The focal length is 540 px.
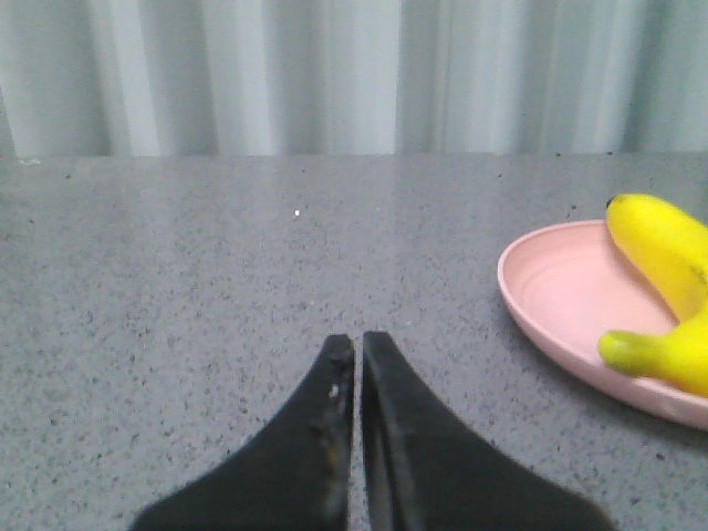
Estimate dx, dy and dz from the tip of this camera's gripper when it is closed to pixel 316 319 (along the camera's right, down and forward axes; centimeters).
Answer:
(-2.2, 1.3, 21.3)

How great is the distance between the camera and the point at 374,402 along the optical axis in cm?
8.9

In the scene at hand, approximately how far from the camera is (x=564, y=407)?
0.842 feet

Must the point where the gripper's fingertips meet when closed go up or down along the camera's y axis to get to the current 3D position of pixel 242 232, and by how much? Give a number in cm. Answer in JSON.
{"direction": "up", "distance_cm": 4.2}

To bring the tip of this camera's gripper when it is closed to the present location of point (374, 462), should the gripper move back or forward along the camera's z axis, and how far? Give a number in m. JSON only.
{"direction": "back", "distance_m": 0.025}

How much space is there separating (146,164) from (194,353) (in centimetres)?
42.0

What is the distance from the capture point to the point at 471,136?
70.3 cm

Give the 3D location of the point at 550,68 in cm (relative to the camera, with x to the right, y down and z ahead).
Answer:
(23.6, -21.2, 66.3)

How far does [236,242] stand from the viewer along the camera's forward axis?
43.8cm

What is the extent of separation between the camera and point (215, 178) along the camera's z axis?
0.602 metres

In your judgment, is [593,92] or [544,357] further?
[593,92]

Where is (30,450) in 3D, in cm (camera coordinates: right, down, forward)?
(-13.6, 8.7, 23.1)

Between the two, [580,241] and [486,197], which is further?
[486,197]

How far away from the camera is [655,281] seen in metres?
0.327

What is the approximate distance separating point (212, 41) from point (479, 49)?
320mm

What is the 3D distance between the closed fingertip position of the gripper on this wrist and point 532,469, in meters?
0.142

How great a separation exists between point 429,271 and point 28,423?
0.253 metres

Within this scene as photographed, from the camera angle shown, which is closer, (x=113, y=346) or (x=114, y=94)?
(x=113, y=346)

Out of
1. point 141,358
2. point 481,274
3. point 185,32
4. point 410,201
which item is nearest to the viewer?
point 141,358

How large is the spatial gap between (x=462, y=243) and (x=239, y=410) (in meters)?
0.241

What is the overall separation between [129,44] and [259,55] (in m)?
0.153

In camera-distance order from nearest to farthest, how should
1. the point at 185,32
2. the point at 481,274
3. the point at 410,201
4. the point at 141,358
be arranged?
1. the point at 141,358
2. the point at 481,274
3. the point at 410,201
4. the point at 185,32

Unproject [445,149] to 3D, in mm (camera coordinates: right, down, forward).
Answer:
(118, -122, 712)

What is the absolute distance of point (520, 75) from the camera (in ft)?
2.191

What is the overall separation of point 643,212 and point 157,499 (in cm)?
31.4

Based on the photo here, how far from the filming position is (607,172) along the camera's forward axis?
24.44 inches

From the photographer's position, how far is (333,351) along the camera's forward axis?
0.337ft
